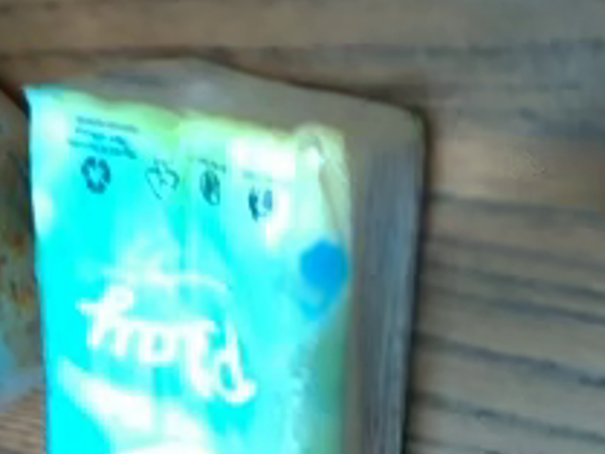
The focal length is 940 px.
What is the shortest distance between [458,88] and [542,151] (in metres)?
0.01

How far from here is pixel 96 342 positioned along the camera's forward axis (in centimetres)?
12.6

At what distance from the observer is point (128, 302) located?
121 millimetres

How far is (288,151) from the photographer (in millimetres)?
105

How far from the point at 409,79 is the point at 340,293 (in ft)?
0.12

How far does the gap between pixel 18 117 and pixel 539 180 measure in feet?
0.28

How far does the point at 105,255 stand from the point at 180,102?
0.02 meters

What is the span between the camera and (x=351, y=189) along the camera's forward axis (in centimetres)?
10.7

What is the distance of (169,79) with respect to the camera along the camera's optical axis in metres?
0.13

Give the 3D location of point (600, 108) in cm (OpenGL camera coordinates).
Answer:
(3.9, 1.5, -11.9)

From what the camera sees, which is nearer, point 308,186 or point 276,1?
point 308,186

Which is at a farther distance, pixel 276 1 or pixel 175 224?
pixel 276 1

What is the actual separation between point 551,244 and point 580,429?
0.092 feet

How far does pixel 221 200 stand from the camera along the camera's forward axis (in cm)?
11.0

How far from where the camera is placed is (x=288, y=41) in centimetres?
13.5

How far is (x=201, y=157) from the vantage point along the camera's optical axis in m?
0.11

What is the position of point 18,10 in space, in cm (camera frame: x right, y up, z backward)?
(-4.6, 3.6, -15.5)

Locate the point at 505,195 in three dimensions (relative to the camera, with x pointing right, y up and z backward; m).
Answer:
(0.028, 0.004, -0.128)

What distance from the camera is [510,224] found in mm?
129

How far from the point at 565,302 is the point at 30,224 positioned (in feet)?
0.27

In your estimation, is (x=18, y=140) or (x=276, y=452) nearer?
(x=276, y=452)
